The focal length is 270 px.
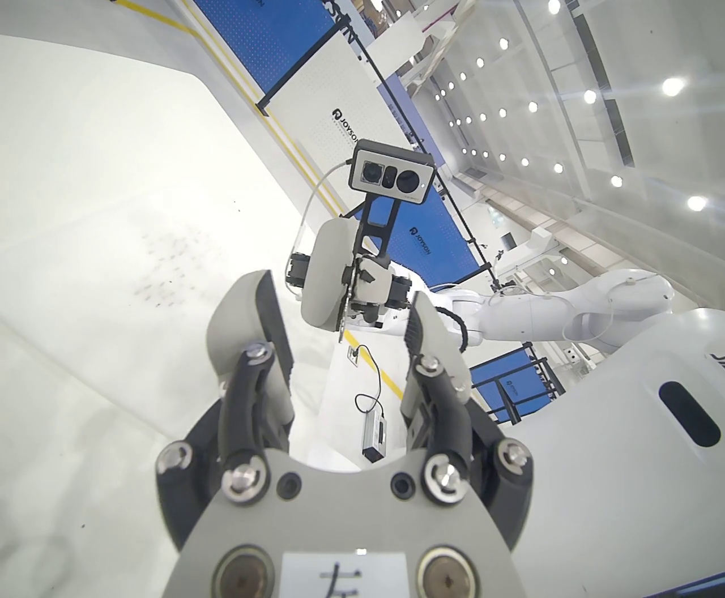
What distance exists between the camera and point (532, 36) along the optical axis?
3728mm

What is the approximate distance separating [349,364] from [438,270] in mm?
1956

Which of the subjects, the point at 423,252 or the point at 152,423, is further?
the point at 423,252

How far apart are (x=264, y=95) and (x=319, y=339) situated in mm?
3110

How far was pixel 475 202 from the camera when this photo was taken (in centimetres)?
618.3

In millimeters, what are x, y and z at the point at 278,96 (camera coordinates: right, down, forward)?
(-736, -2022, 2612)

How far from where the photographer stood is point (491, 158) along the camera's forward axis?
6.35m

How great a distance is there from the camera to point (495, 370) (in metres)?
3.25

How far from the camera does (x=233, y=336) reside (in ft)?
0.32

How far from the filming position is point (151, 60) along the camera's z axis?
1553 millimetres

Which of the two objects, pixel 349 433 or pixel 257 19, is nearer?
pixel 349 433

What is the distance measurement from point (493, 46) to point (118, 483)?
6920mm

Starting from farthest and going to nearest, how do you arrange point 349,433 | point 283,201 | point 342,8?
point 342,8, point 349,433, point 283,201

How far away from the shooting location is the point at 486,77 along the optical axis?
17.014ft

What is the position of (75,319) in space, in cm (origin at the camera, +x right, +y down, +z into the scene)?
(-22.5, 1.6, 20.6)

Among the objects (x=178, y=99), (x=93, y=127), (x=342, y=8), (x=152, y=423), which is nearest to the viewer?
(x=152, y=423)

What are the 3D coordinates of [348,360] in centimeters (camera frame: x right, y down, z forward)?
(-3.0, 44.6, 199.3)

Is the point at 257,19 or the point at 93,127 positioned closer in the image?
the point at 93,127

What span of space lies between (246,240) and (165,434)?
0.30m

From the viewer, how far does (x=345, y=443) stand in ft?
4.96

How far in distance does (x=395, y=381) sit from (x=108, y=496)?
232.8 cm

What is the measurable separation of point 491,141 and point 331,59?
522.3 centimetres

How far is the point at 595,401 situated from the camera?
1.016 feet
